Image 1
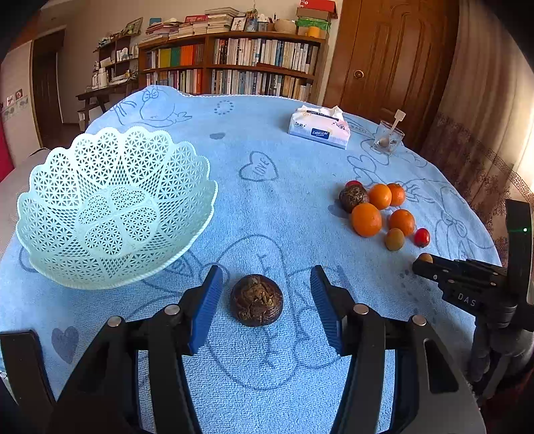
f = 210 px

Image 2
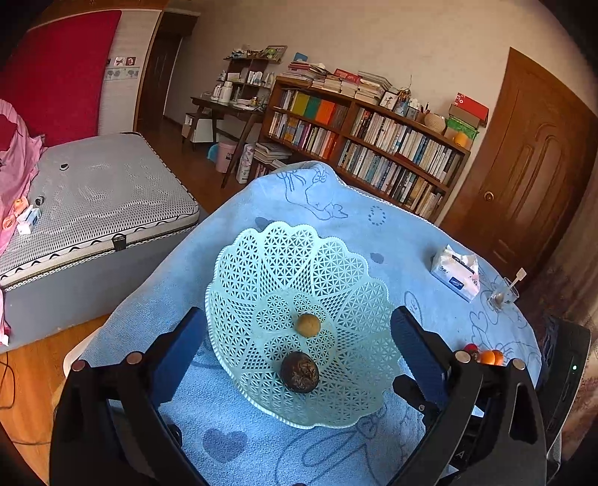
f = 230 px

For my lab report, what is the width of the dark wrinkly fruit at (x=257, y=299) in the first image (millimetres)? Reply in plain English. About 39 millimeters, judging by the image.
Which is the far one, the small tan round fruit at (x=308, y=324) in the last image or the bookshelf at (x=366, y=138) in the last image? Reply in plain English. The bookshelf is farther.
